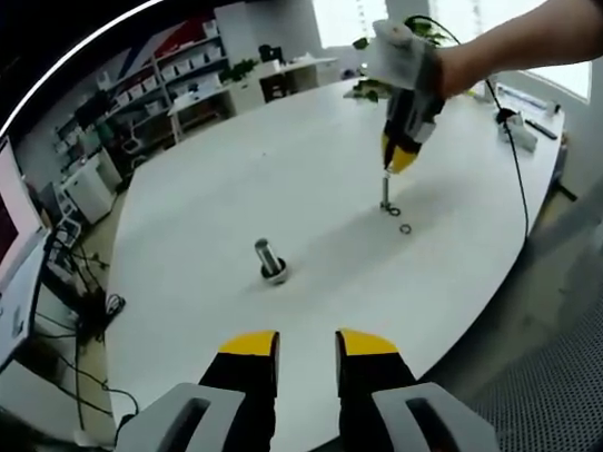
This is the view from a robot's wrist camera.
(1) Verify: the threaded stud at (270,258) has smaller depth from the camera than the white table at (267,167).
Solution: yes
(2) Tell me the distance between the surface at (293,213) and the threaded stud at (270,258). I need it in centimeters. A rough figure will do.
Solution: 14
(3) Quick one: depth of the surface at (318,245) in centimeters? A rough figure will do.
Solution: 35
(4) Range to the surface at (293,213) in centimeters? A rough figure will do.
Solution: 41
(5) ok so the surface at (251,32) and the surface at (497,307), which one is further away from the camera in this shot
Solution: surface at (251,32)
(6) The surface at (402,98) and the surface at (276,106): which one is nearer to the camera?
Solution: surface at (402,98)
